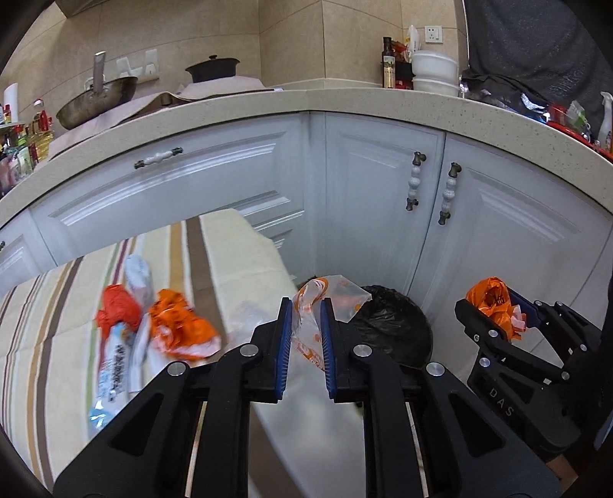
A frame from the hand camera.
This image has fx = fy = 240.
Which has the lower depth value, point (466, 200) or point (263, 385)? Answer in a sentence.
Point (263, 385) is in front.
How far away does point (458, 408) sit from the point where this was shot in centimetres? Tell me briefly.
4.7 centimetres, roughly.
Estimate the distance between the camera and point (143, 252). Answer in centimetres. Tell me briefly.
Around 32.9 centimetres.
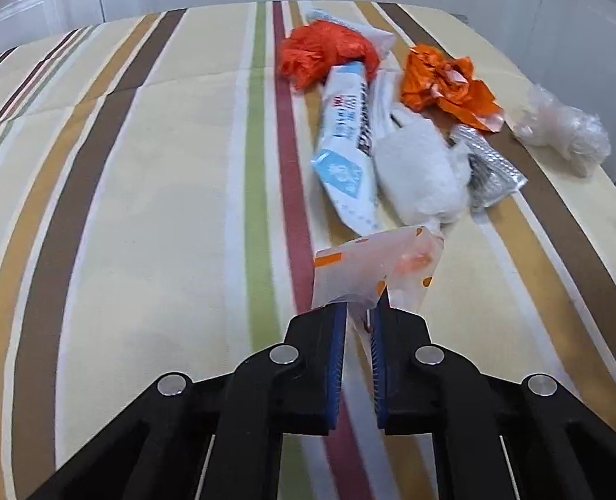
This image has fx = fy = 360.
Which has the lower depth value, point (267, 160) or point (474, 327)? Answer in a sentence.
Point (474, 327) is in front.
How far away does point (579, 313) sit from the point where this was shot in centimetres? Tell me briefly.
14.2 centimetres, roughly.
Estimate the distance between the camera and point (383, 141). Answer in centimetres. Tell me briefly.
Around 17.3 centimetres.
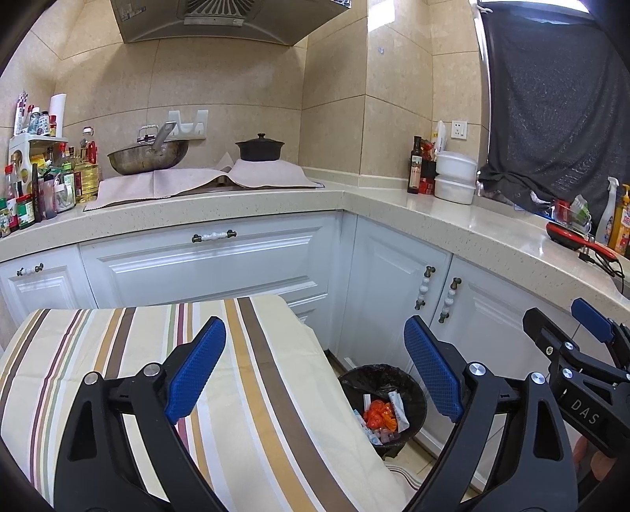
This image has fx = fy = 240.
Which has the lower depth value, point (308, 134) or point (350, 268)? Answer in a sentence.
Point (350, 268) is in front.
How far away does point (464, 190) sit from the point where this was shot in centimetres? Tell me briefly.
78.2 centimetres, roughly.
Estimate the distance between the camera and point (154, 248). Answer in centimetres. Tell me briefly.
Around 51.3 centimetres.
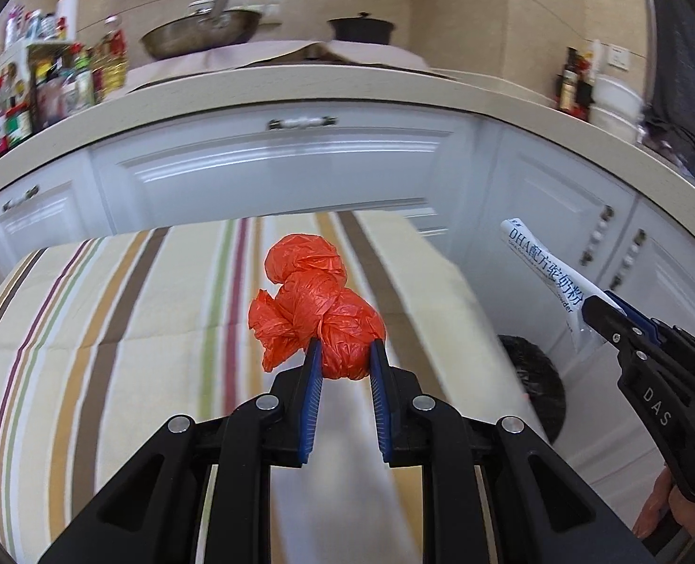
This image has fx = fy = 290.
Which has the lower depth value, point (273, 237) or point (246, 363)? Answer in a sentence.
Point (246, 363) is in front.
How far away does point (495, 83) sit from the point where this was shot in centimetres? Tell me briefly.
56.0 centimetres, roughly.
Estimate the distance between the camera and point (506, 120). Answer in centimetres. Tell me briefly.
Around 46.6 centimetres.
